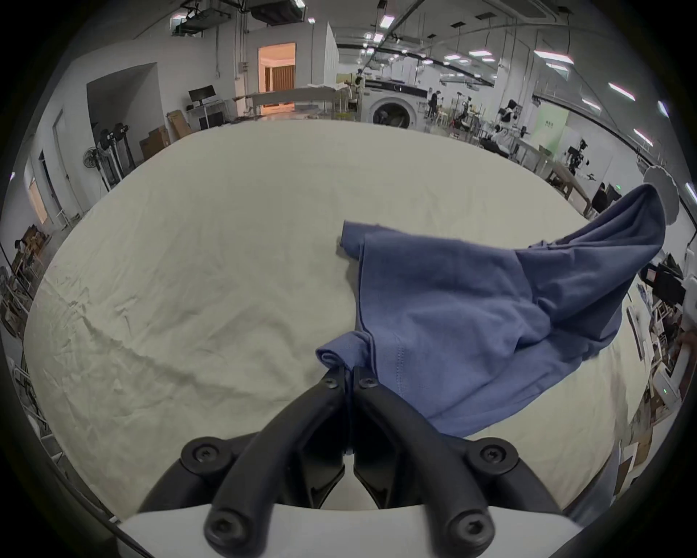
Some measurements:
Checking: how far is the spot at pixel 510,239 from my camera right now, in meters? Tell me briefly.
It's about 0.253 meters away.
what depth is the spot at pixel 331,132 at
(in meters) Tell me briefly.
Depth: 0.526 meters.
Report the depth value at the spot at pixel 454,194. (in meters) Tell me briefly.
Depth: 0.315 meters.
